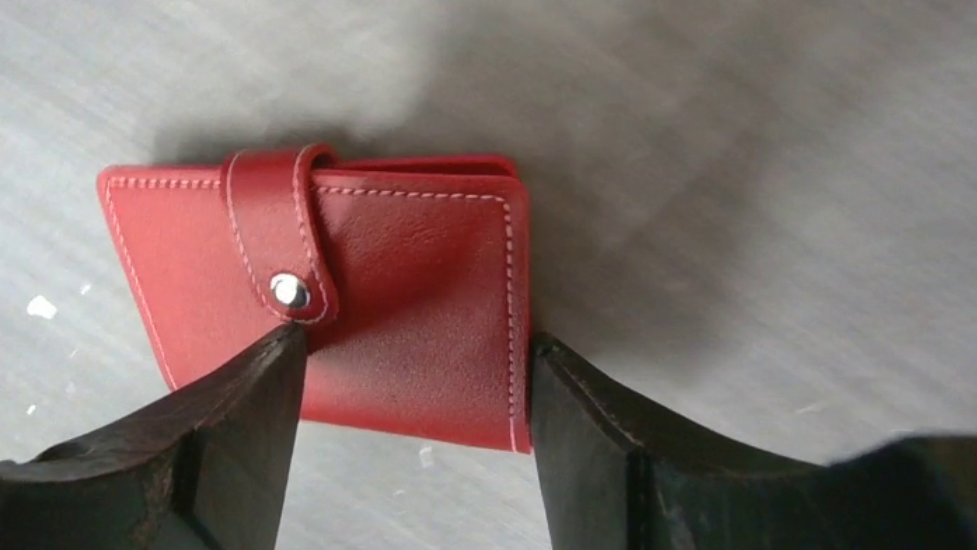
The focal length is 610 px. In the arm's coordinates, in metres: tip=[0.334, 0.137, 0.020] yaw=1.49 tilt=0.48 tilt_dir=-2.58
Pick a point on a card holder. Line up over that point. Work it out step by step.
Card holder: at (367, 250)
Where the gripper would land: (412, 341)
Offset right in the image ≈ -0.006 m
Offset up in the image ≈ 0.028 m
Image right, in the arm's axes = (cos(yaw), sin(yaw)) = (cos(1.49), sin(1.49)) = (0.081, 0.997)
Image up, in the arm's axes = (-sin(yaw), cos(yaw)) = (-0.997, 0.081)
Move = offset right × image right + offset up × image up = -0.006 × (0.081, 0.997) + 0.028 × (-0.997, 0.081) = (-0.028, -0.004) m
Goal = tip + move = (0.334, 0.137) + (-0.028, -0.004) = (0.306, 0.133) m
Distance to move = √((-0.028)² + (-0.004)²) = 0.028 m
Lined up before the move (within 0.02 m)? 0.028 ≥ 0.02, so no
